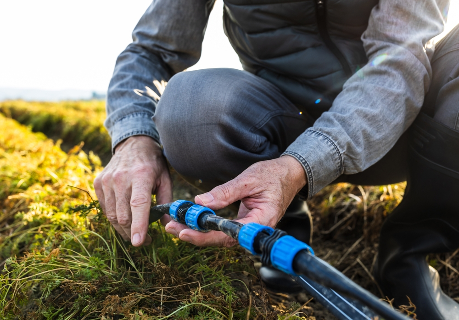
Query: Tell me if the shirt cuff near (316,160) would slide into a 5.5 cm opening without touching the sides. Format: JSON
Result: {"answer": false}
Query: Tell me if the blue plastic nut near (287,253) would slide into a 6 cm opening without touching the sides. Format: JSON
Result: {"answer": true}
Query: Based on this photo, what's the distance between the blue plastic nut near (287,253) and the shirt cuff near (316,160)? (in cm) Format: JSON
Result: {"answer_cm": 20.9}
Query: What depth does the camera see the blue plastic nut near (287,253) at? (in cm) Format: JSON
Result: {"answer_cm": 35.1}
